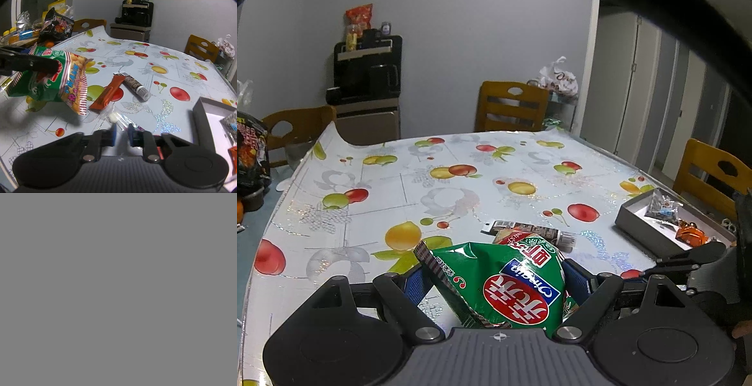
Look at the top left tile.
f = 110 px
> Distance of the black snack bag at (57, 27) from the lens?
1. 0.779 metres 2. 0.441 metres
2
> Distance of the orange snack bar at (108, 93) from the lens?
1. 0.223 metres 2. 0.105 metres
1
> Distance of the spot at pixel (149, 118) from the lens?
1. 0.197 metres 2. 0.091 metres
1
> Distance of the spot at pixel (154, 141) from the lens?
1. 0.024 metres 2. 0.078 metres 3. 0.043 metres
2
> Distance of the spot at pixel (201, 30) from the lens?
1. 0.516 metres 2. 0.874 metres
2
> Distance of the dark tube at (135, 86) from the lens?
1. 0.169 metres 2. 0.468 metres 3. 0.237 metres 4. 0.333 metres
3
